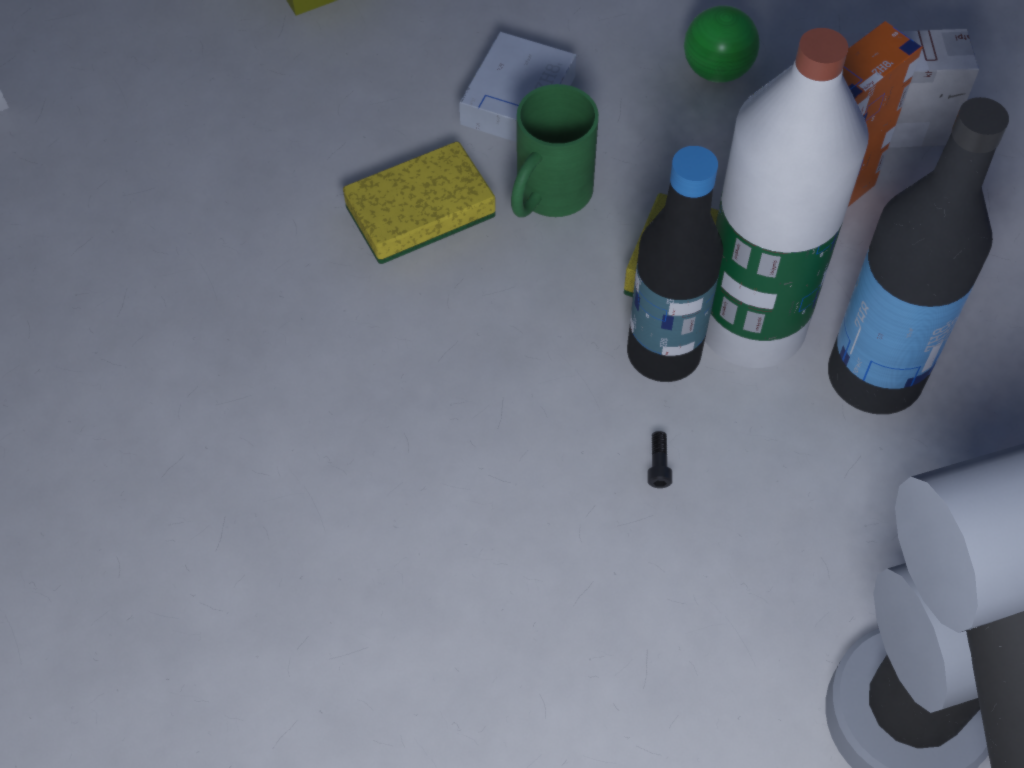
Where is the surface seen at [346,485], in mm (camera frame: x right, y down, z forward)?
(-125, 77, 1059)

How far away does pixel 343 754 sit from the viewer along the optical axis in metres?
0.95

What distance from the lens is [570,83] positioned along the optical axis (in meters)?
1.26

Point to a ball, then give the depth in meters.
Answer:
(721,44), 1.211 meters

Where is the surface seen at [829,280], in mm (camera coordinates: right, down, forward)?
(262, -85, 1153)

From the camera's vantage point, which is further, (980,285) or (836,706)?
(980,285)

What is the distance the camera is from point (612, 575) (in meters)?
1.02

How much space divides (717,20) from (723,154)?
0.12 metres

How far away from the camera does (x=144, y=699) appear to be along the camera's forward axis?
3.196 feet

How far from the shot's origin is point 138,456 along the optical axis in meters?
1.07

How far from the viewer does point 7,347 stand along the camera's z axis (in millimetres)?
1124

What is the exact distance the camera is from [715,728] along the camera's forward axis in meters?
0.96

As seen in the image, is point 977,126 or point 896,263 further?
point 896,263

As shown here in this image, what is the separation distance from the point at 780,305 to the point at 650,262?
114 millimetres

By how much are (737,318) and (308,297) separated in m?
0.35

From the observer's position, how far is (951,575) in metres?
0.72

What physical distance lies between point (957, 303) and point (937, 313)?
0.01m

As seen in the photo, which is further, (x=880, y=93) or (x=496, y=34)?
(x=496, y=34)
